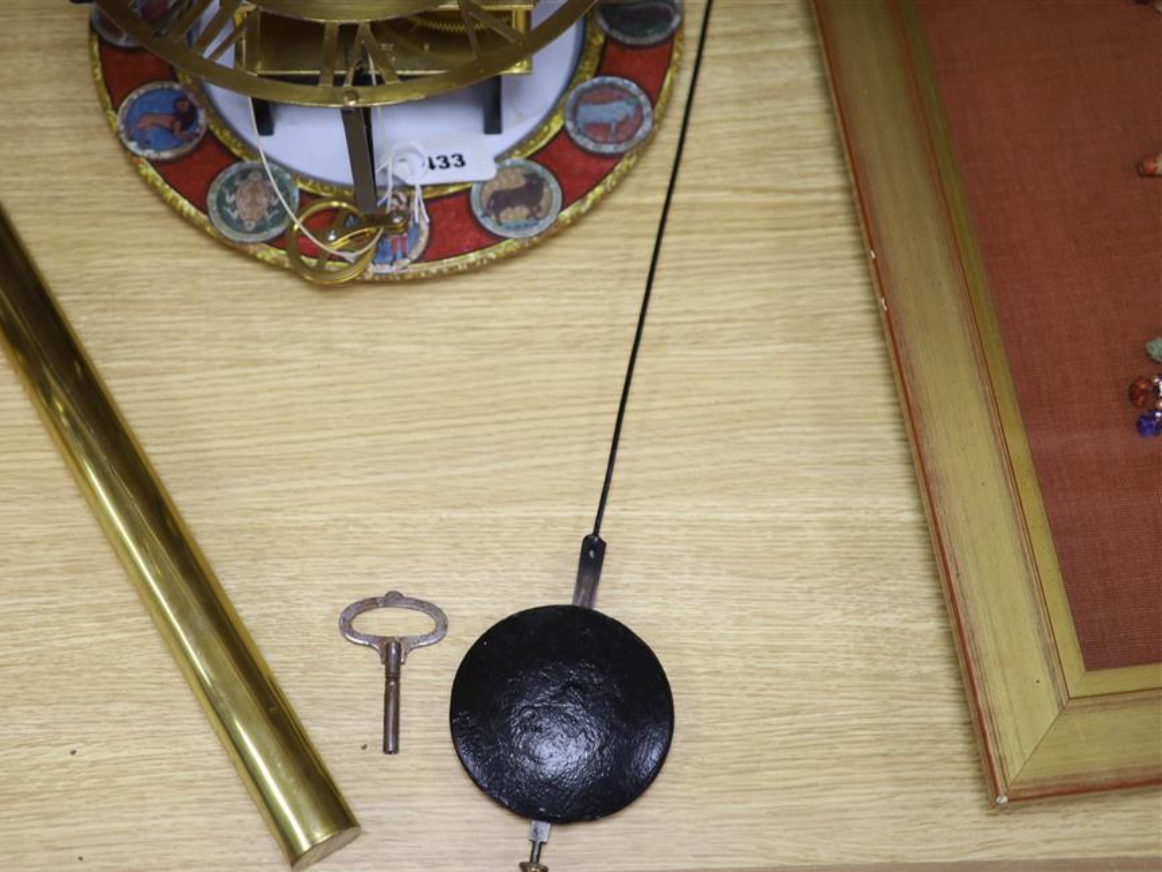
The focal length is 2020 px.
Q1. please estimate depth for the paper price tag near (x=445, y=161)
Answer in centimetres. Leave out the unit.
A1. 93.5

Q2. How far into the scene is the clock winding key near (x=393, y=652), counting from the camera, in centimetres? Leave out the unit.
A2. 83.6

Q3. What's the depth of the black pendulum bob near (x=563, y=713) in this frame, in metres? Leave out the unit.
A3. 0.813

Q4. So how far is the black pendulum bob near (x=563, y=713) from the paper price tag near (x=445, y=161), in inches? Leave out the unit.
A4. 10.8

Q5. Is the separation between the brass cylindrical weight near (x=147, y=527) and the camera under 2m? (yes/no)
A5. Yes.

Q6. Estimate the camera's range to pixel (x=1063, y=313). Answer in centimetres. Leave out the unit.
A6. 88.8

